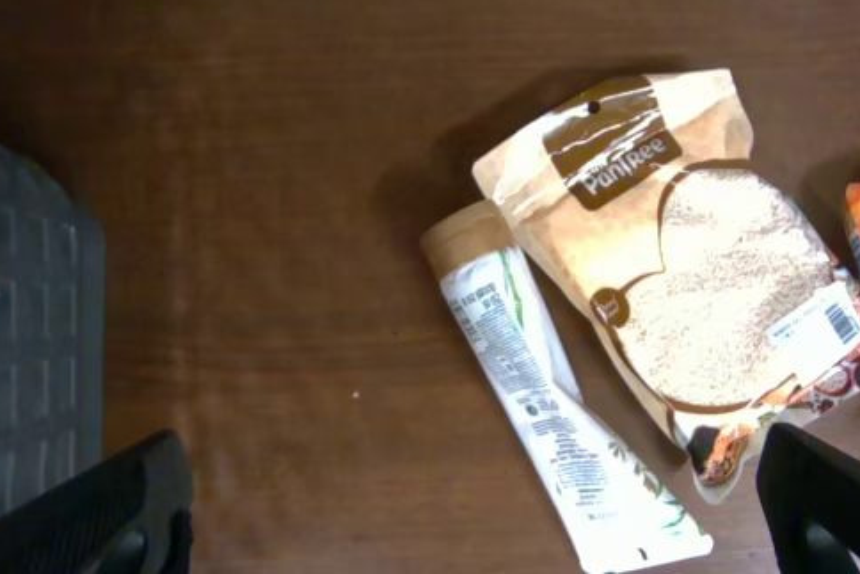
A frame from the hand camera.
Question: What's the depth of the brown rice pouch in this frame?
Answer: Approx. 329 mm

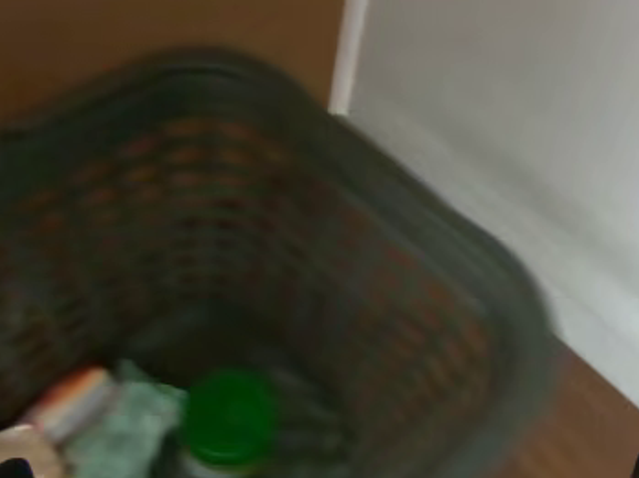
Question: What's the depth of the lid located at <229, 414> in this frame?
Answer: Approx. 451 mm

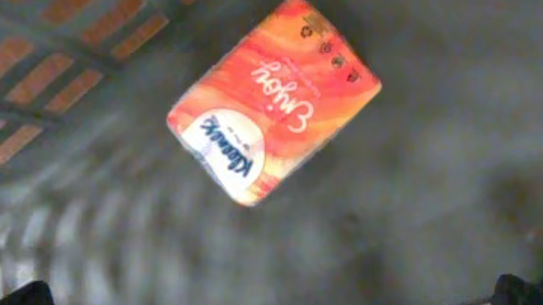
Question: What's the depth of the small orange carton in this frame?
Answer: Approx. 190 mm

